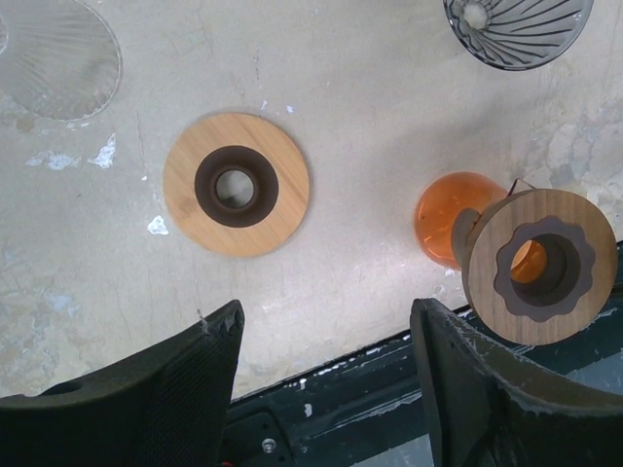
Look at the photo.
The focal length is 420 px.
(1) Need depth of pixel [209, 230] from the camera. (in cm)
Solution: I'd say 36.6 centimetres.
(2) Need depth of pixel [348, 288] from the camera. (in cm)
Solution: I'd say 39.2 centimetres.
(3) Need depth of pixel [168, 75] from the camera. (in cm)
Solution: I'd say 35.3 centimetres.
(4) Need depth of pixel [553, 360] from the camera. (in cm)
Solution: I'd say 40.4 centimetres.
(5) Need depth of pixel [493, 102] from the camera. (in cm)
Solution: I'd say 36.1 centimetres.
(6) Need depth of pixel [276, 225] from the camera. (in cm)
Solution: I'd say 36.6 centimetres.
